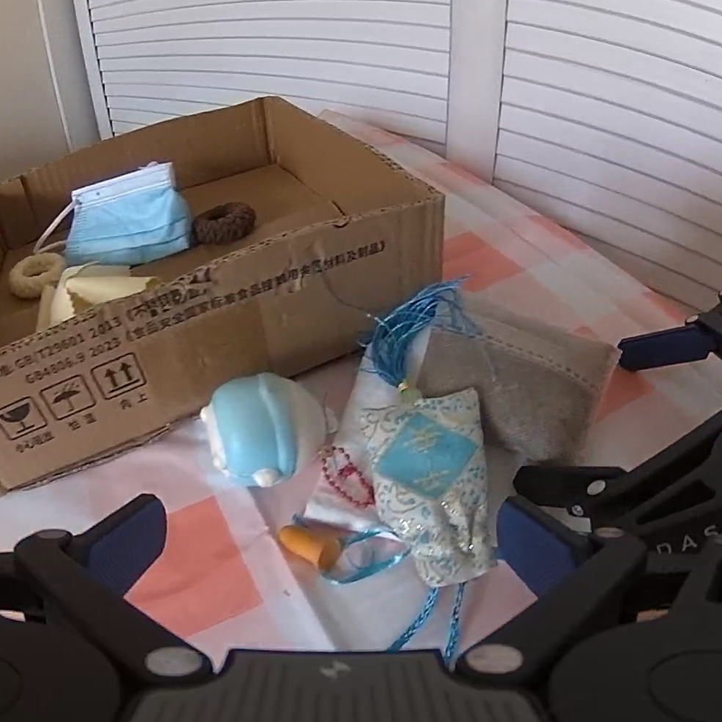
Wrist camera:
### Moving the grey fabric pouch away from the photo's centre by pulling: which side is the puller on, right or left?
Right.

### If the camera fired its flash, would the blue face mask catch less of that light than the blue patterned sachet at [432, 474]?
Yes.

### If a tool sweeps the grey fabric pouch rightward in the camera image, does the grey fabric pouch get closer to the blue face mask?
No.

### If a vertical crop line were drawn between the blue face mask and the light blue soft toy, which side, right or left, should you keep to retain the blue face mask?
Left.

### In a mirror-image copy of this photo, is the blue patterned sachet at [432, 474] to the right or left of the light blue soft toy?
Left.

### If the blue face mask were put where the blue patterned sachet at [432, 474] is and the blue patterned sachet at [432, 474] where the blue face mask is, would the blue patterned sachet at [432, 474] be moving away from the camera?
Yes.

